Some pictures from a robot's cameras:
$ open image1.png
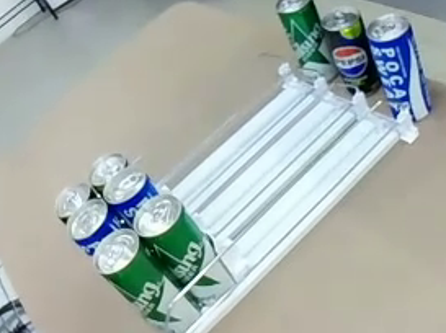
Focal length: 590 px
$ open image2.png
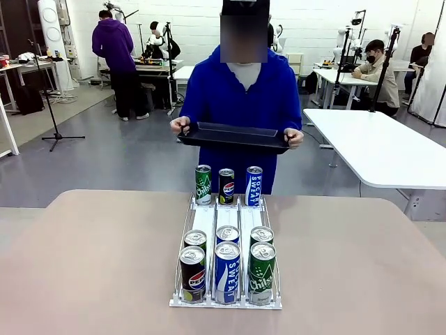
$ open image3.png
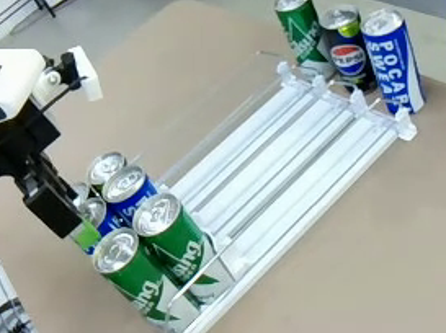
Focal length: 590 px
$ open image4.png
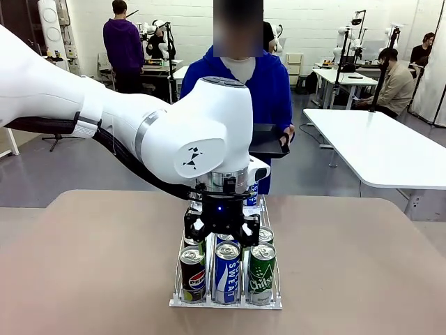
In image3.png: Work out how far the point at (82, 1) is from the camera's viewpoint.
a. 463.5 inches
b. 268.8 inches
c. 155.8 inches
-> c
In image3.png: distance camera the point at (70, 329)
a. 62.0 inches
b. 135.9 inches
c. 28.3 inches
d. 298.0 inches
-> c
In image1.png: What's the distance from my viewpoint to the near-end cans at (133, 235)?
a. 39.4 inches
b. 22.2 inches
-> b
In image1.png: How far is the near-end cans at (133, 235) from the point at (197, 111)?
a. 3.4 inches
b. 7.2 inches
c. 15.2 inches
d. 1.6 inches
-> c
